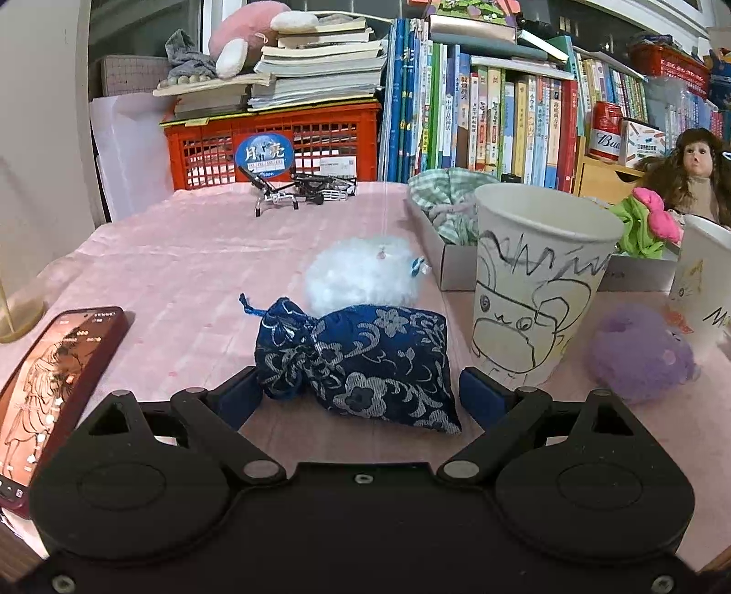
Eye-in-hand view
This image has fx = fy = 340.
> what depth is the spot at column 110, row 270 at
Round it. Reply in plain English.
The depth of the spot at column 110, row 270 is 28 centimeters.
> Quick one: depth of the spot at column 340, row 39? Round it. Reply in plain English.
The spot at column 340, row 39 has a depth from the camera of 45 centimeters.
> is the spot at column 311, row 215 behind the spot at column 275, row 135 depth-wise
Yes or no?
No.
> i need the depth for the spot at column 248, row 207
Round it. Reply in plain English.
The z-distance from the camera to the spot at column 248, row 207 is 44 centimeters.
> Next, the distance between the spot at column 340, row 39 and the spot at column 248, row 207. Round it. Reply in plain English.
The real-world distance between the spot at column 340, row 39 and the spot at column 248, row 207 is approximately 32 centimeters.
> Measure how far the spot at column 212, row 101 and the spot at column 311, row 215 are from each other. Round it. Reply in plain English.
The 3D distance between the spot at column 212, row 101 and the spot at column 311, row 215 comes to 31 centimeters.
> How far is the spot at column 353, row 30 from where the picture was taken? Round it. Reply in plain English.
The camera sees the spot at column 353, row 30 at a depth of 44 centimeters.
